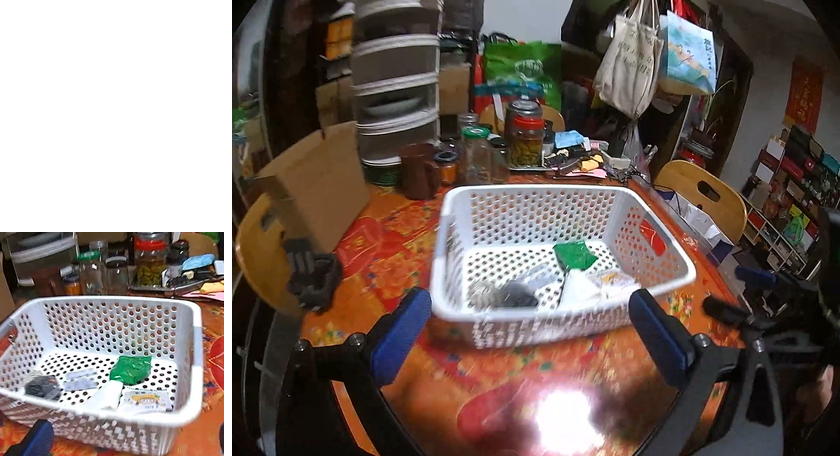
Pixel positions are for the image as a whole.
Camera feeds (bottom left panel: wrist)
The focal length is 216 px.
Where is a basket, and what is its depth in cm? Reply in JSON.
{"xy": [104, 418], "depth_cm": 17.6}
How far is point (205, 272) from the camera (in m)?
0.56
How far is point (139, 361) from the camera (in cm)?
37.3
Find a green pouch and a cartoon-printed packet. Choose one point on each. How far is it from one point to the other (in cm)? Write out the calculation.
Green pouch: at (130, 368), depth: about 35.7 cm
Cartoon-printed packet: at (146, 400), depth: about 29.5 cm
Difference in the image plane: about 4.9 cm
Depth difference = 35.7 - 29.5 = 6.2 cm
Straight-line distance = sqrt(difference in the image plane^2 + depth difference^2) = sqrt(4.9^2 + 6.2^2) = 7.9 cm
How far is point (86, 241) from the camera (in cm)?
91.6
